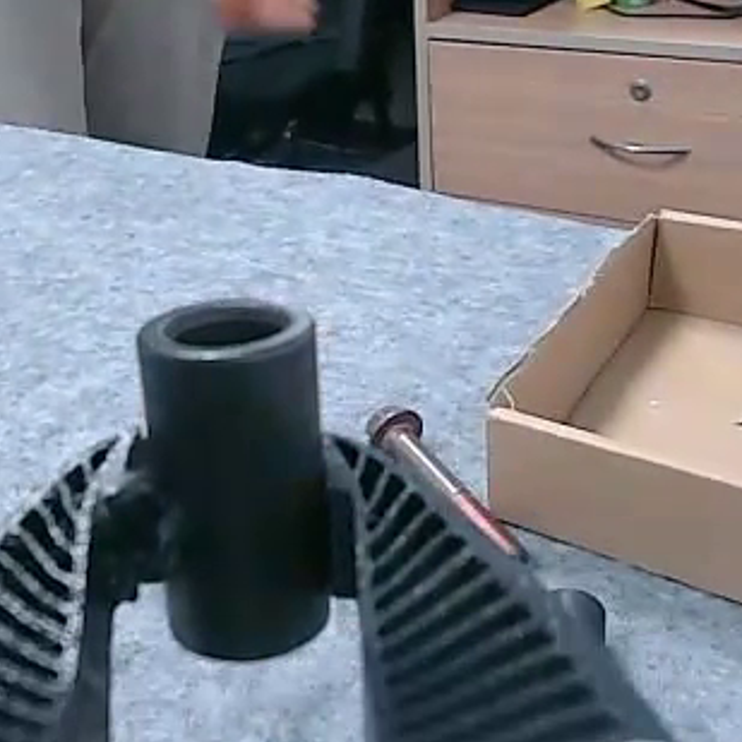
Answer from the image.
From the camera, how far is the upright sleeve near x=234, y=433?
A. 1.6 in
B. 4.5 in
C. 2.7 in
B
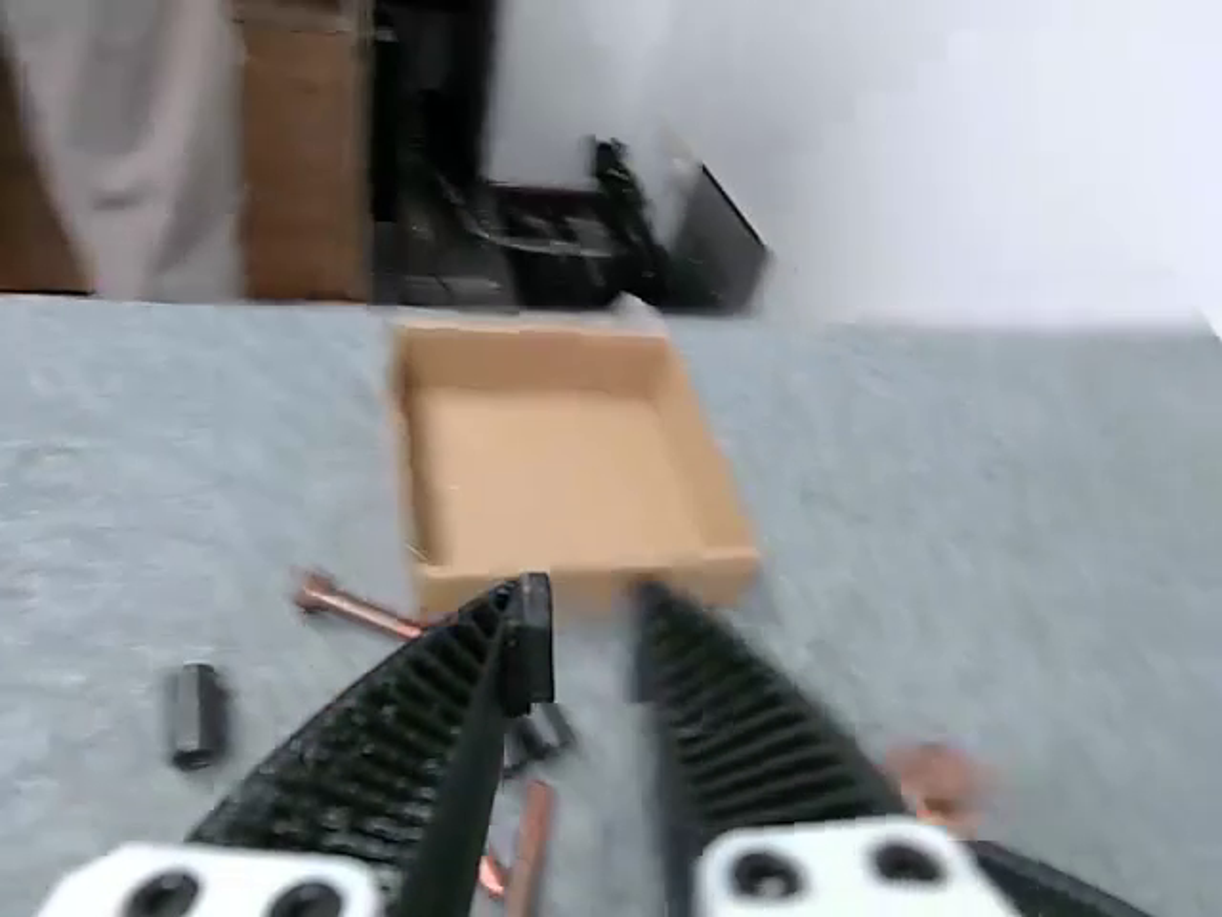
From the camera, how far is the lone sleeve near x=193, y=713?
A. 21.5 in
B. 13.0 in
B
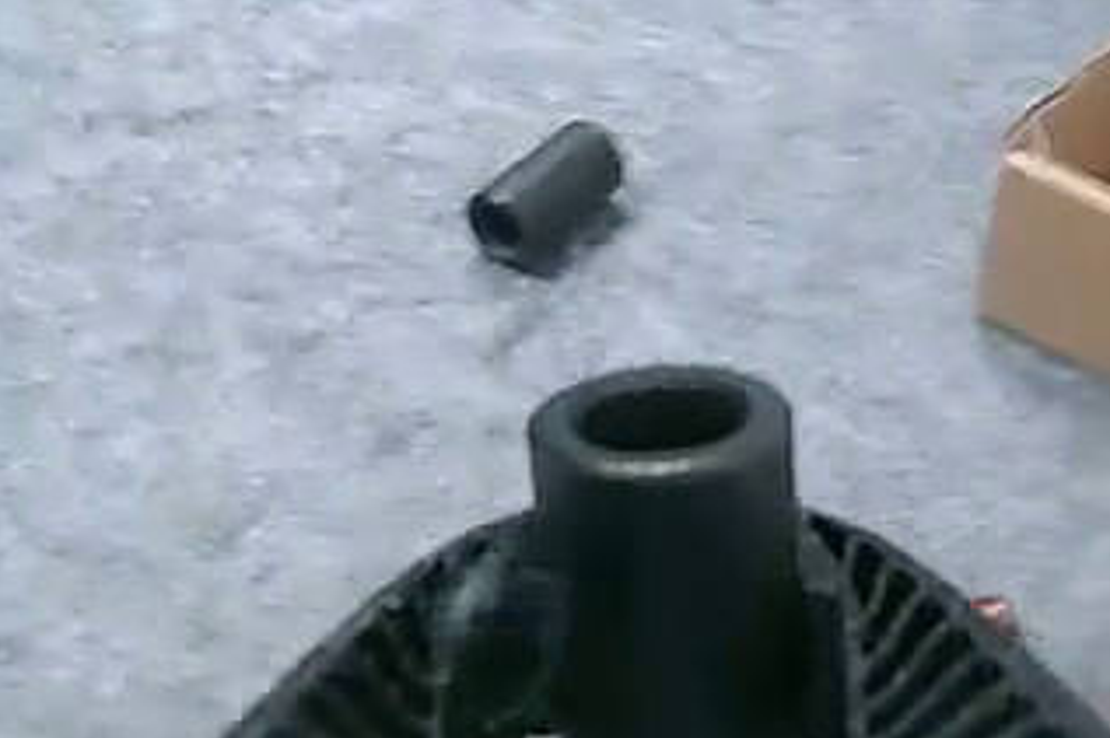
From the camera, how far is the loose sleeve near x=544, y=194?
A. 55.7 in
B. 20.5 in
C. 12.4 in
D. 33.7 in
C
